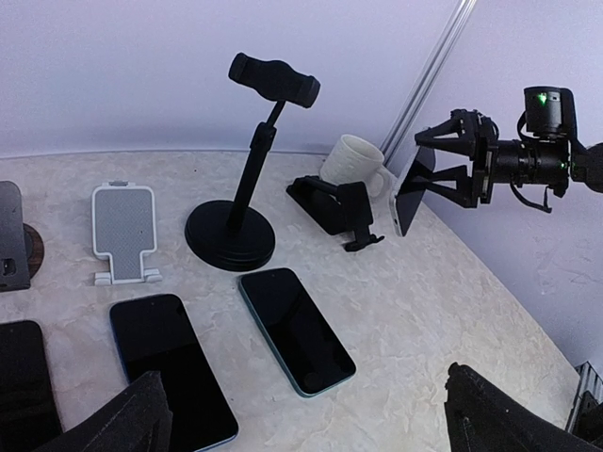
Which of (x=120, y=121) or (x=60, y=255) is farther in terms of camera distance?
(x=120, y=121)

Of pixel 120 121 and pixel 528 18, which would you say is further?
pixel 528 18

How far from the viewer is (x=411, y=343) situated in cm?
37.9

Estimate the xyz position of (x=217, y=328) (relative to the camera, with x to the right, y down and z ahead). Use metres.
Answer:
(-0.081, 0.097, 0.302)

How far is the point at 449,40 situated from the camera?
2.190ft

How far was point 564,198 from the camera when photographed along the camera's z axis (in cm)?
53.3

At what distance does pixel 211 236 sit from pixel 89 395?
21.8 cm

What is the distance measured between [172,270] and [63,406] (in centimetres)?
18.1

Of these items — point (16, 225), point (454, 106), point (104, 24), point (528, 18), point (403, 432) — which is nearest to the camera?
point (16, 225)

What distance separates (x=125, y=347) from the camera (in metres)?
0.24

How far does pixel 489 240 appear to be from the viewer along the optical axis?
2.247 feet

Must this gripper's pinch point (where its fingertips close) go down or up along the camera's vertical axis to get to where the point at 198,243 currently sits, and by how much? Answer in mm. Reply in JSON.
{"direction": "up", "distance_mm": 32}

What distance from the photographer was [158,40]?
1.286 ft

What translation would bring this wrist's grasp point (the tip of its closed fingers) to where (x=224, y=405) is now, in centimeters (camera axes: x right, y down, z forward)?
(-6.4, 9.4, 14.3)

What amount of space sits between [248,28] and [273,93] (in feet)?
0.90

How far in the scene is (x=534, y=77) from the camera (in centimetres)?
54.1

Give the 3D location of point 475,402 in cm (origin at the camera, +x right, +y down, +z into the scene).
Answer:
(4.7, 4.8, 7.4)

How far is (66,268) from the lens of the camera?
273 mm

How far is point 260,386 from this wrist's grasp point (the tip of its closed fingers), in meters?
0.20

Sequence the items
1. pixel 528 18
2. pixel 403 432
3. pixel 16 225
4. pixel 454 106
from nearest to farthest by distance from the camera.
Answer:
pixel 16 225 → pixel 403 432 → pixel 528 18 → pixel 454 106

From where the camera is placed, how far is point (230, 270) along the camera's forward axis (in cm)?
36.3

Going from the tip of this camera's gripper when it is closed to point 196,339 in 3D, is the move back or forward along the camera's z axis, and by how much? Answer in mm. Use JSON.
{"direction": "forward", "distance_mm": 179}

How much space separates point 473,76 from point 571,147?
1.433 ft

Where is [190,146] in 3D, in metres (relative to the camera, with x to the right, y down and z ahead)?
(-0.196, -0.141, 0.552)

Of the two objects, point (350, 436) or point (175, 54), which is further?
point (175, 54)

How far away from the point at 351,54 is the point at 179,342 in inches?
23.03

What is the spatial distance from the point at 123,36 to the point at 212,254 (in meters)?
0.33
